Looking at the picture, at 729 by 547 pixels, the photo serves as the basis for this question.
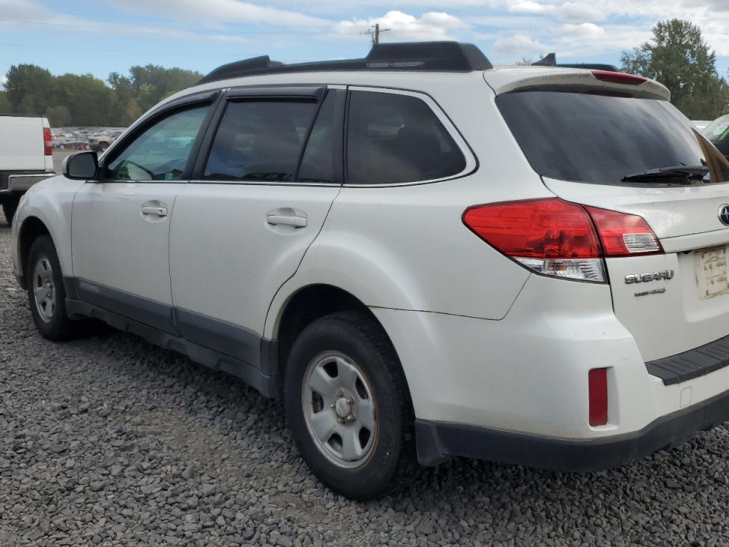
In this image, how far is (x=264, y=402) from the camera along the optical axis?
4343mm

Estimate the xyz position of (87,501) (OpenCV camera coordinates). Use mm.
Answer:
(-1129, 930, 3237)

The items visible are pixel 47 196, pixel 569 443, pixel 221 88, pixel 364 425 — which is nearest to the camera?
pixel 569 443

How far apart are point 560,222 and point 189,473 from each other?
6.59 feet

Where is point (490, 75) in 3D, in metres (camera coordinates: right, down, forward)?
(0.47, -0.75, 2.90)

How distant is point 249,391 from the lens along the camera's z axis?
14.8 feet

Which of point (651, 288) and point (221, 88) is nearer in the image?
point (651, 288)

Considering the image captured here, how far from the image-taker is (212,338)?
3801mm

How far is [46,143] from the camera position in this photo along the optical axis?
429 inches

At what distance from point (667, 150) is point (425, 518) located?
176cm

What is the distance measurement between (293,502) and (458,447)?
861 mm

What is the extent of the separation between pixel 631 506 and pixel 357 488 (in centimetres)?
112

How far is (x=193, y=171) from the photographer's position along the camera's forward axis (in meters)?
4.00

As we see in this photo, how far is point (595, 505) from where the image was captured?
3170mm

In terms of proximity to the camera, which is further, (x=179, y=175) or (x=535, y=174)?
(x=179, y=175)

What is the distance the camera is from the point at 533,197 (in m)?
2.56

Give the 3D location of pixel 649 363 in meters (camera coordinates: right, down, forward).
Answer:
(0.96, 0.31, 2.60)

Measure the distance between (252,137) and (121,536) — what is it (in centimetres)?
185

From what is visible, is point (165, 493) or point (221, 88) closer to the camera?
point (165, 493)

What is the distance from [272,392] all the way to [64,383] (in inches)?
70.2

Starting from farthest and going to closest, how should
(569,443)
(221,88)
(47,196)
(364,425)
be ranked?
(47,196) → (221,88) → (364,425) → (569,443)

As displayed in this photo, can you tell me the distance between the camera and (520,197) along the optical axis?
257 cm

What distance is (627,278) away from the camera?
8.28 ft
